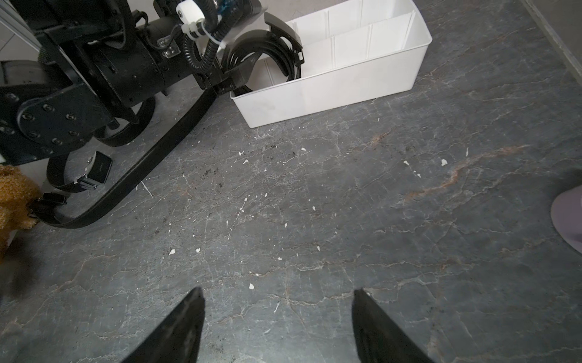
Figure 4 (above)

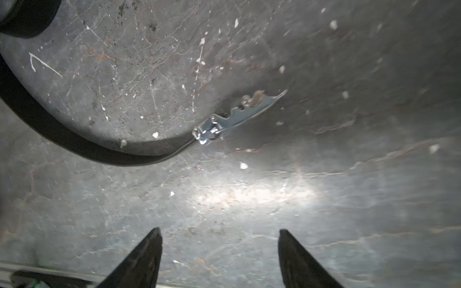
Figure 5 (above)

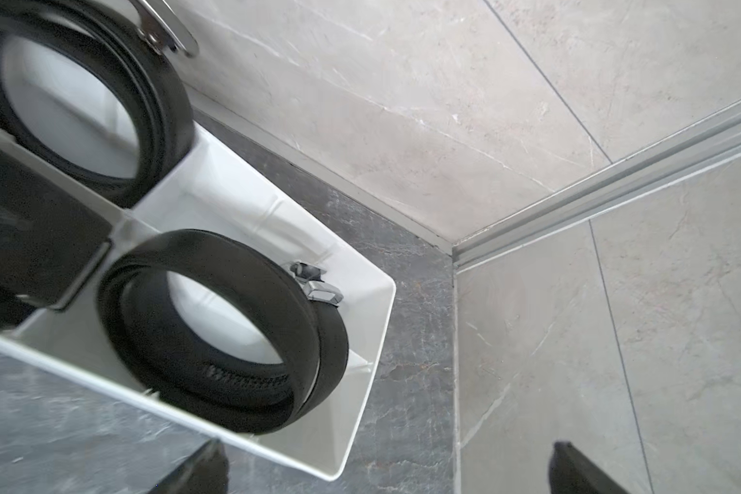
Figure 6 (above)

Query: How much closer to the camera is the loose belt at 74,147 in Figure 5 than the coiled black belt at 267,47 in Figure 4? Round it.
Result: 7 cm.
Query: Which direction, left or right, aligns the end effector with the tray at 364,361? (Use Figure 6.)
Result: Left.
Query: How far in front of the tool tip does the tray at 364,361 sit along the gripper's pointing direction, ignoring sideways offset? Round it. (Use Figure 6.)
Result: 14 cm.
